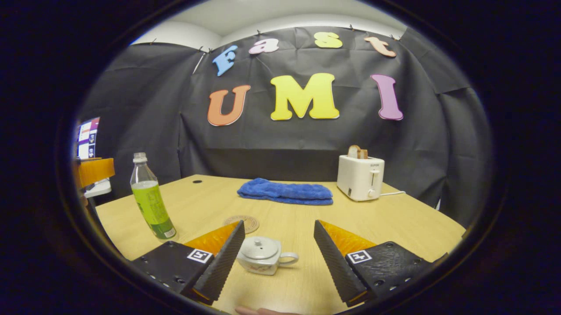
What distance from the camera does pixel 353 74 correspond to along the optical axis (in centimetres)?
54.9

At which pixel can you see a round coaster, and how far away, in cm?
[251,224], 31.2 cm

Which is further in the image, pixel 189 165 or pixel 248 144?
pixel 189 165

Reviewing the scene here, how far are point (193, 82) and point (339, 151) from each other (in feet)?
4.301

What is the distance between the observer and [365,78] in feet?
1.714

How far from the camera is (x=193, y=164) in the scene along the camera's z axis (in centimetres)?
87.3

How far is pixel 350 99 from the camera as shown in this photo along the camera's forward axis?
1.895 ft

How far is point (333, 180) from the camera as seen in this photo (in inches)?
26.24

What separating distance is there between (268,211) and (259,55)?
3.549 ft

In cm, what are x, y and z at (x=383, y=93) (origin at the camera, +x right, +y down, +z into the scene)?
(50.9, -38.1, 48.2)

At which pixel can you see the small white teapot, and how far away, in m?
(262, 255), 0.122 m

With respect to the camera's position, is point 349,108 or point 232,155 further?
point 232,155

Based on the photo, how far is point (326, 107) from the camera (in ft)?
2.053

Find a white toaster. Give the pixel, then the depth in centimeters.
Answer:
(360, 177), 41.3 centimeters

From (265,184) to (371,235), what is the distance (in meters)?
0.449

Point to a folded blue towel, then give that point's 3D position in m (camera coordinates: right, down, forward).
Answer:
(285,193), at (0.013, 0.134, 0.490)

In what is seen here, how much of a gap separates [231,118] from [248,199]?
0.566m

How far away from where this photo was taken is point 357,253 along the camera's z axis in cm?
6.3

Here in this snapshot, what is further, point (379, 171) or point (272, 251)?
point (379, 171)

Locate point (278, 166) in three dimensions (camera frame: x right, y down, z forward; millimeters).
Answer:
(-18, 38, 721)

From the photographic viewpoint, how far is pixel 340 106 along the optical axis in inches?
23.72
